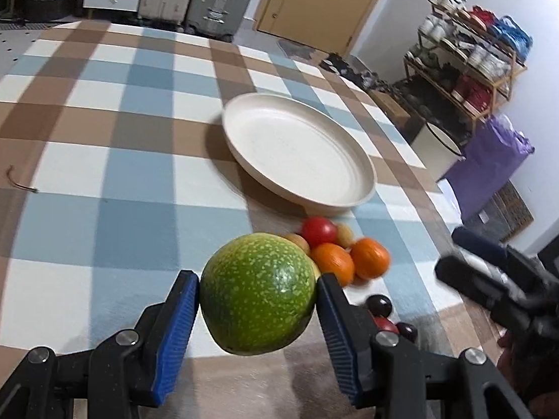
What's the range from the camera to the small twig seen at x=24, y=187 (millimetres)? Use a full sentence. The distance between the lens and the small twig seen at x=24, y=187 is 206 mm.
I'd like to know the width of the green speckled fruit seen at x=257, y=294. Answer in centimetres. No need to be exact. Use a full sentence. The green speckled fruit seen at x=257, y=294 is approximately 4 cm in width.
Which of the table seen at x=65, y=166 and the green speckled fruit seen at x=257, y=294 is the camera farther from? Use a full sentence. Looking at the table seen at x=65, y=166 and the green speckled fruit seen at x=257, y=294, the one further back is the table.
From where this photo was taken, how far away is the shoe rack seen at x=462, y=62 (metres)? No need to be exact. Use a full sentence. The camera is separated from the shoe rack seen at x=462, y=62 by 1.26 m.
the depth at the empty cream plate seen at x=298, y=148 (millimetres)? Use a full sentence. The estimated depth of the empty cream plate seen at x=298, y=148 from the camera is 383 mm.
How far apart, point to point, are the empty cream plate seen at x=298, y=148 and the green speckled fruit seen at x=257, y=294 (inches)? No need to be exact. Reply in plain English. Straight-line distance, the empty cream plate seen at x=298, y=148 to the green speckled fruit seen at x=257, y=294: 12 in.
